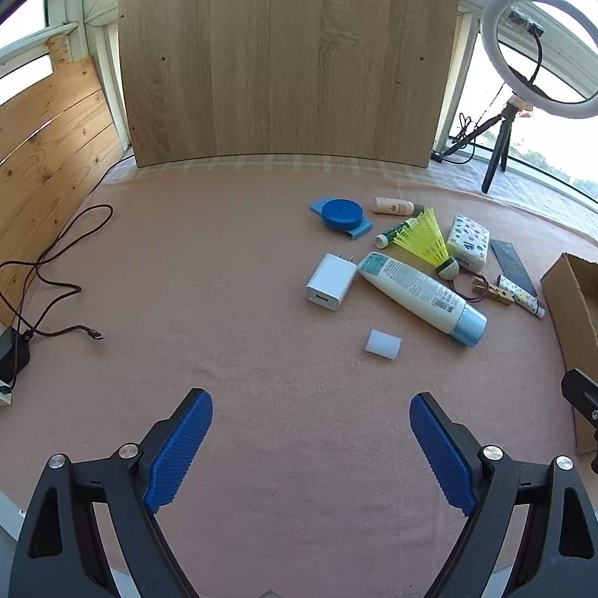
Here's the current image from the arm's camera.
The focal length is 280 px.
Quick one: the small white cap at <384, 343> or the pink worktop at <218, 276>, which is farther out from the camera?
the pink worktop
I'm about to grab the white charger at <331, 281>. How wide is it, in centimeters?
3.6 cm
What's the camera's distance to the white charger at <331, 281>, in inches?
10.3 in
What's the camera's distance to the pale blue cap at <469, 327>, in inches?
9.4 in
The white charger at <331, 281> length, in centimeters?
5.2 cm
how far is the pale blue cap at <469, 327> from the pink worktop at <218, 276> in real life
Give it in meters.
0.258 m
